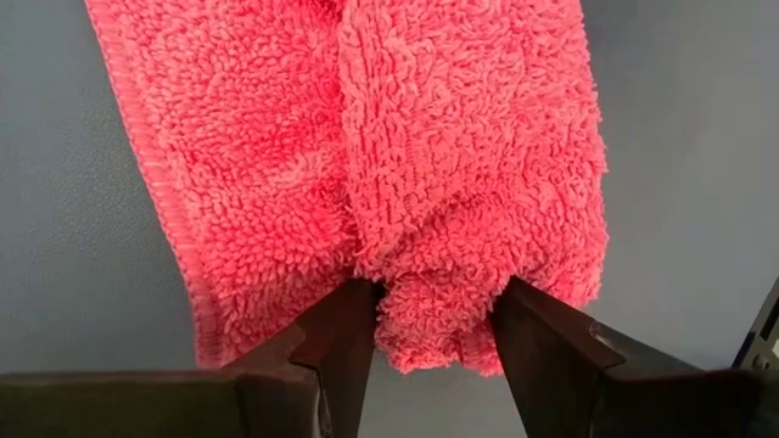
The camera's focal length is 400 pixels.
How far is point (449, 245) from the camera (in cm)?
9.3
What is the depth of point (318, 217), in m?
0.10
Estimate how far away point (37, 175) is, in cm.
9.3
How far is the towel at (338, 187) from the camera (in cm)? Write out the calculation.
Actual size ≈ 10.9 cm
Opposite edges: (149, 187), (599, 187)
Apparent size = 599 - 149 = 450 px
Depth = focal length * actual size / apparent size = 400 * 10.9 / 450 = 9.7 cm
